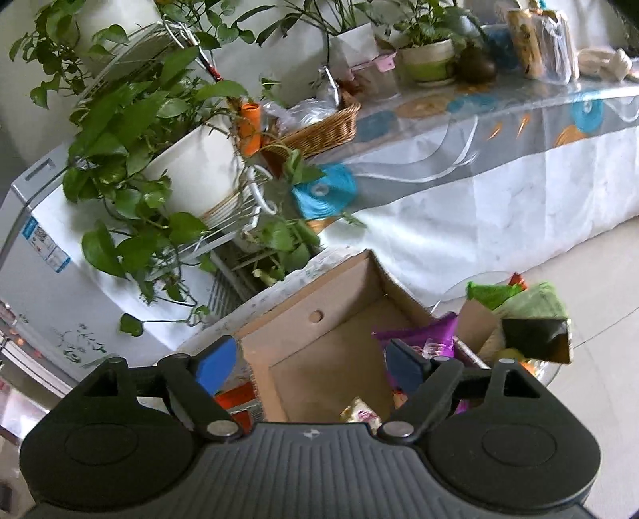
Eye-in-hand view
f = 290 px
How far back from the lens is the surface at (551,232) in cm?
50.7 cm.

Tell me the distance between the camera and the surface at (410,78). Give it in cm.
57.3 cm.

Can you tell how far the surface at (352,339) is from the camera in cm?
36.0 cm.

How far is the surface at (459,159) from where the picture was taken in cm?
42.2 cm.

